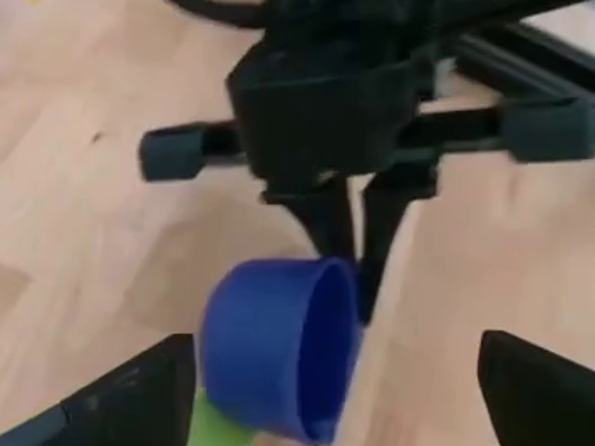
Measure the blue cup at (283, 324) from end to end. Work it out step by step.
True size ~ 6.7 cm
Edges: (256, 428), (301, 261)
Size in the image = sqrt((301 - 256)**2 + (428 - 261)**2) = 173 px
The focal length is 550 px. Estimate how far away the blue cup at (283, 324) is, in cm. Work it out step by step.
Distance = focal length * true size / size in the image = 550 * 6.7 / 173 = 21.3 cm
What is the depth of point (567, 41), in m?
0.45
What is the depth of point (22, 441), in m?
0.06
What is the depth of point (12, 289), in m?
0.27
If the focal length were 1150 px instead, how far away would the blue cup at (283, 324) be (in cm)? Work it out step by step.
Distance = focal length * true size / size in the image = 1150 * 6.7 / 173 = 44.5 cm
